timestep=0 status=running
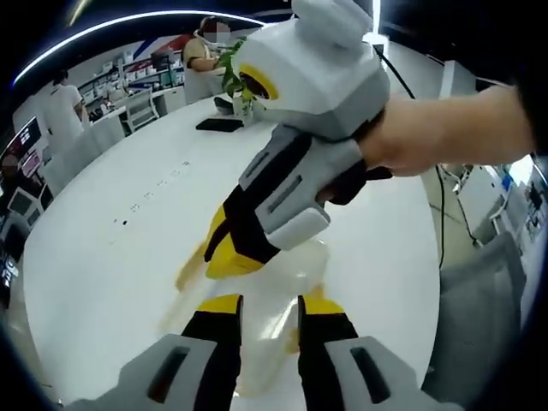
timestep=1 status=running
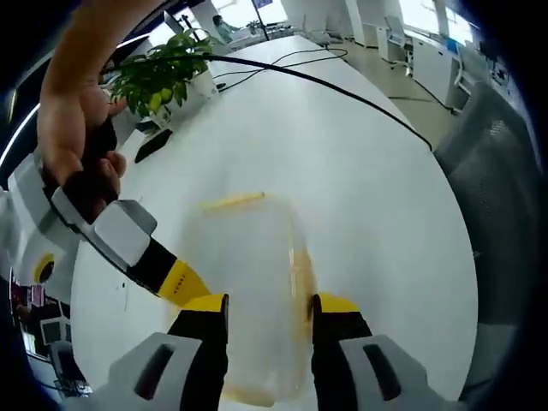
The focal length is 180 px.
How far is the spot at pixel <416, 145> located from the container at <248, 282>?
326 mm.

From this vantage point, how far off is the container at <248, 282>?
198 mm.

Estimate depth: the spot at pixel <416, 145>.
211 mm.

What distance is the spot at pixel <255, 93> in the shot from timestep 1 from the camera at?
431 mm.

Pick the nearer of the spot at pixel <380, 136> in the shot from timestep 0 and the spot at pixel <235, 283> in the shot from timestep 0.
The spot at pixel <380, 136> in the shot from timestep 0.

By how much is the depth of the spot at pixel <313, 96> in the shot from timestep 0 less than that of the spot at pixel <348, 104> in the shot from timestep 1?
235 mm.

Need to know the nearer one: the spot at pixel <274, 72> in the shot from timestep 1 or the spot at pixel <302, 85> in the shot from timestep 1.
The spot at pixel <302, 85> in the shot from timestep 1.

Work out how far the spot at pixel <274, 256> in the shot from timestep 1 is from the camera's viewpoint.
205 mm.

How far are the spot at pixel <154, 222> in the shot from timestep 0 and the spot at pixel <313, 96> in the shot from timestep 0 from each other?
322 mm.

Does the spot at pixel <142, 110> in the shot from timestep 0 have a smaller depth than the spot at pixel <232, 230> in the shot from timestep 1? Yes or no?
No.

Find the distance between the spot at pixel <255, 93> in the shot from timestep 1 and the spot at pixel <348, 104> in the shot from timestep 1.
268 mm.

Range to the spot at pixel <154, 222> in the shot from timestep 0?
279 mm.

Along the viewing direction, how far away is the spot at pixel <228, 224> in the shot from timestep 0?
127 mm.

